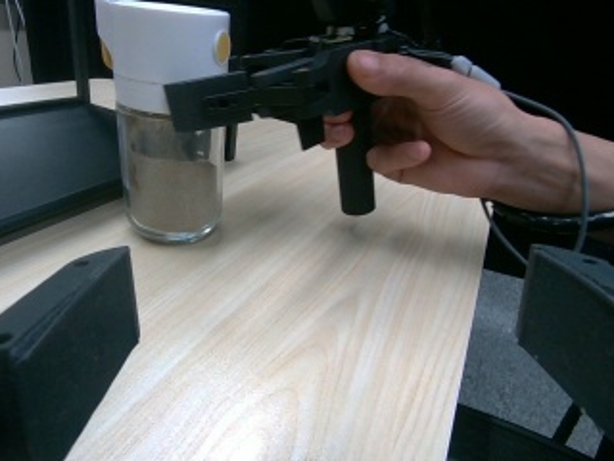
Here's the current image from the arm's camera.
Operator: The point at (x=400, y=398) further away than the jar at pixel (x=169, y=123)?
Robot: nope
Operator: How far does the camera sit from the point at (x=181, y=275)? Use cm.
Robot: ~20.1 centimeters
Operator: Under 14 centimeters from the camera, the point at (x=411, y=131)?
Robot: nope
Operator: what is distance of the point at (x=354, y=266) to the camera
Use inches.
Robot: ~9.2 inches
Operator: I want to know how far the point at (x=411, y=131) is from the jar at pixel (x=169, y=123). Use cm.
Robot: ~13.7 centimeters
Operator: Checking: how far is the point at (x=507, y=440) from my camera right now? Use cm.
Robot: ~33.7 centimeters
